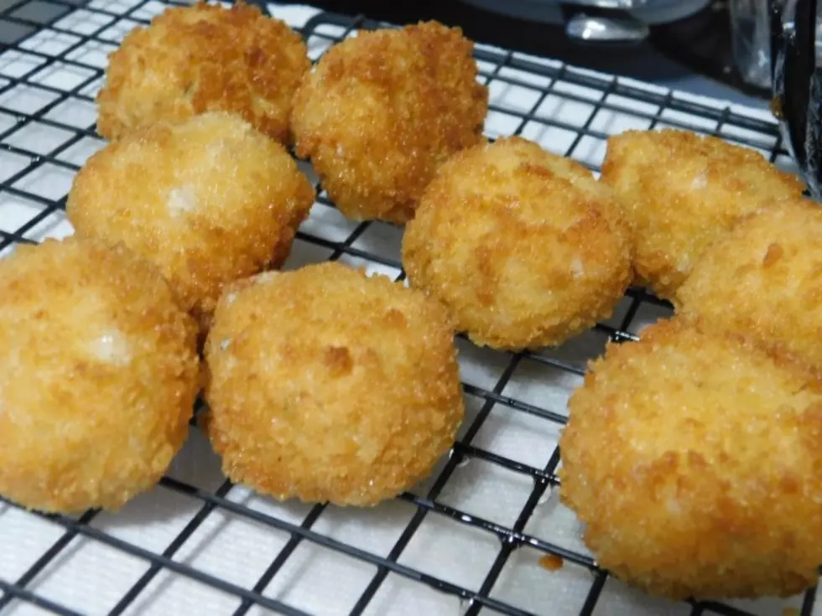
The width across the breaded fried ball near (331, 385) works out to 46 mm.
The distance from the camera to the breaded fried ball near (331, 385) comes out to 246 mm.
